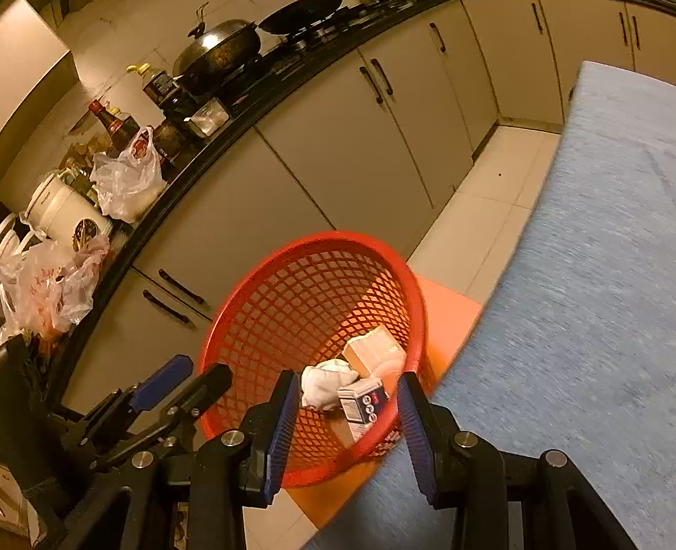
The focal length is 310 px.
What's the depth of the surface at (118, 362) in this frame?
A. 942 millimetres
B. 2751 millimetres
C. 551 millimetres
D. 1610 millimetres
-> C
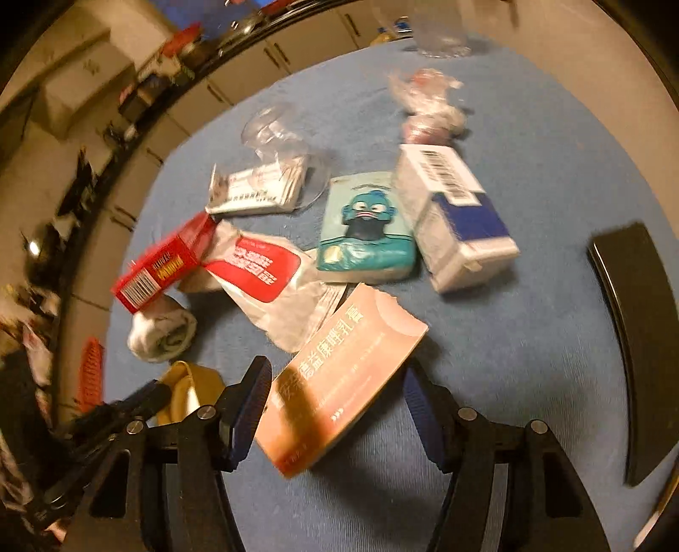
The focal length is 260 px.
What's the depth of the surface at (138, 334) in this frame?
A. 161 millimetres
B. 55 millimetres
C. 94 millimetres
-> A
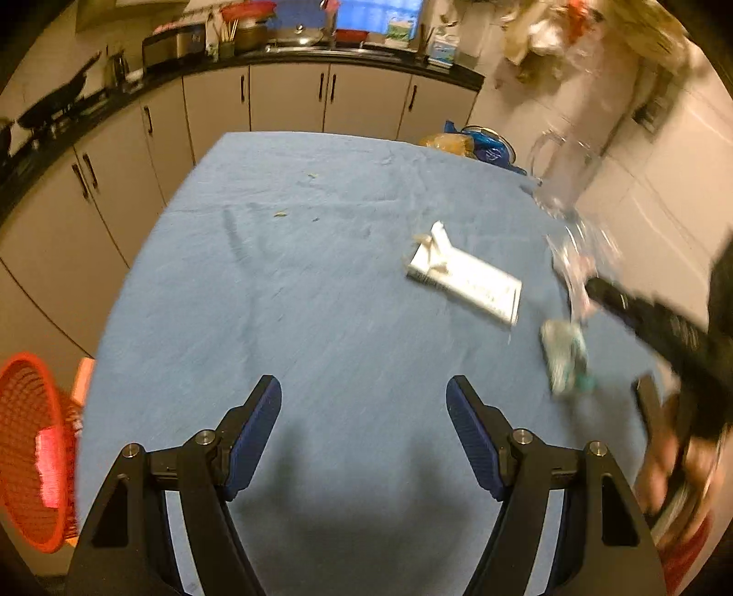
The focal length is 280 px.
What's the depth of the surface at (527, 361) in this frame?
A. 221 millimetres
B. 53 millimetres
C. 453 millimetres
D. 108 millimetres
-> A
